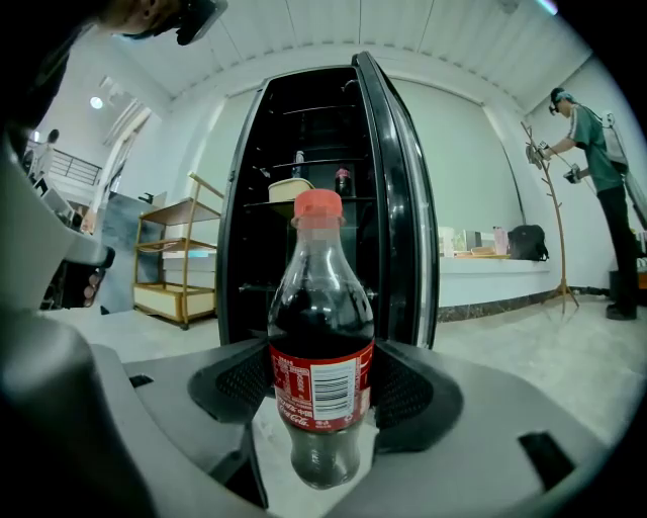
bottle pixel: (321, 345)
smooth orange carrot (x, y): not in frame
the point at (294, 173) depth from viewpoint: 22 inches
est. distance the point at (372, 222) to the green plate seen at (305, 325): not in this picture
